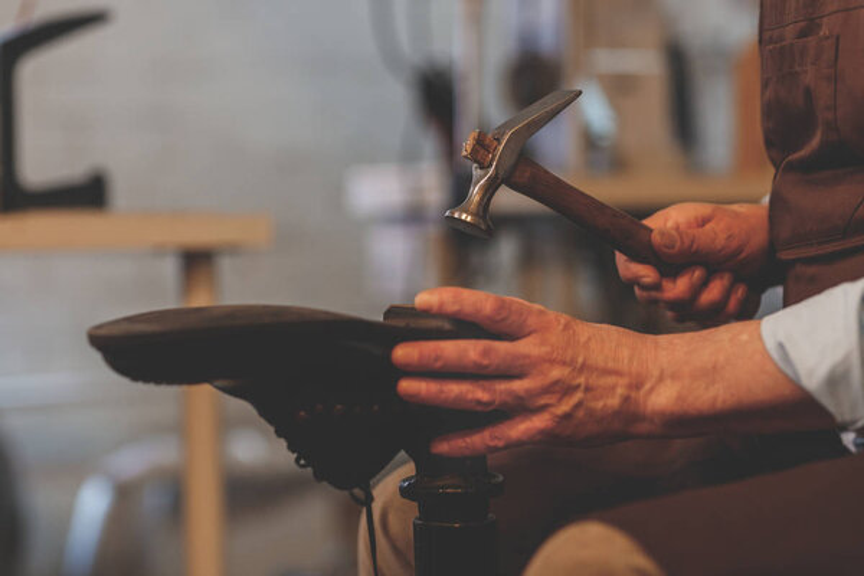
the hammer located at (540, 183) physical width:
0.4 feet
